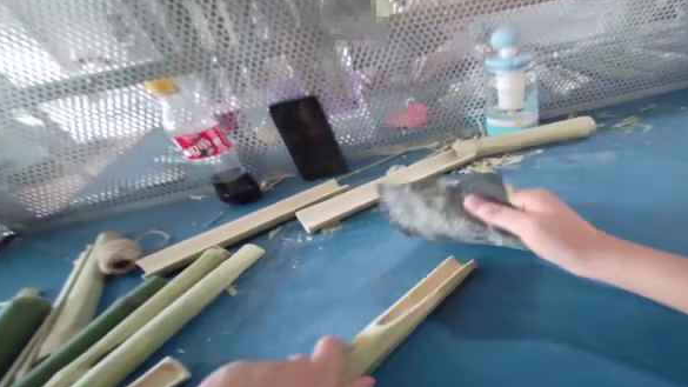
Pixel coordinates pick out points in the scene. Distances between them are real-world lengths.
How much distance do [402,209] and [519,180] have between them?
0.23 m

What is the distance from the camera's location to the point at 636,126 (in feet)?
1.64

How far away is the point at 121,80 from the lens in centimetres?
52.8

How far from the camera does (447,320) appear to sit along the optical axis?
1.002 feet

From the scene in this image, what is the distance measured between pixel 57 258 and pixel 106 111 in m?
0.28

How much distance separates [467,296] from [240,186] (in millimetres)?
388

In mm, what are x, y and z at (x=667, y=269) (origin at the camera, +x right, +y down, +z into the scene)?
(220, 69, 229)

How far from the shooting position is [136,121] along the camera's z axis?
0.58 m

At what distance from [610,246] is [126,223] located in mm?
646

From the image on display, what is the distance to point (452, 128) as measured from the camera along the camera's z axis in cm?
64.8

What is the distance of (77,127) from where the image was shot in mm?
574

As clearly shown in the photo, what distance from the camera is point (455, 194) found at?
1.003 feet

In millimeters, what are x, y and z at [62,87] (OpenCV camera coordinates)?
(-363, -186, 533)

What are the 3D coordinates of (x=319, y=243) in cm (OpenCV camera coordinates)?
(-2.6, 7.8, 45.6)

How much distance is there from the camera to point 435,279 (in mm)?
327

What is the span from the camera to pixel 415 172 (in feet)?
1.75
